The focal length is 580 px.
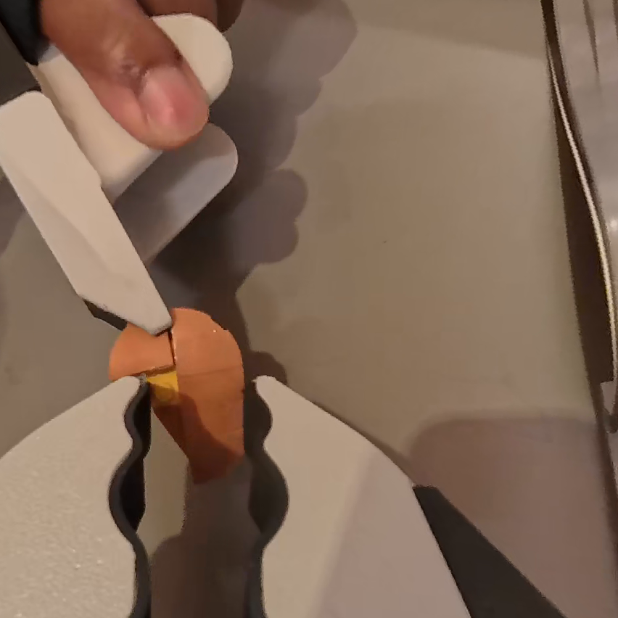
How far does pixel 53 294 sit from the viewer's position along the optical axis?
0.236 m

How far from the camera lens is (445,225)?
0.631ft

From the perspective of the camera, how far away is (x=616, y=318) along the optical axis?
0.414 feet

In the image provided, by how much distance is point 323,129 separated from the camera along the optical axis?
22.8 centimetres

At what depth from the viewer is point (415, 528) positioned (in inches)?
3.39

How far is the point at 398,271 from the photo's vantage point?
0.621 feet
